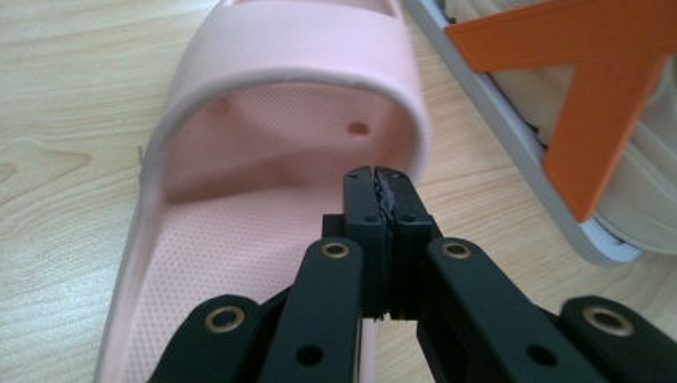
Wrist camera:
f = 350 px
- Does this frame include the pink footbed?
- yep
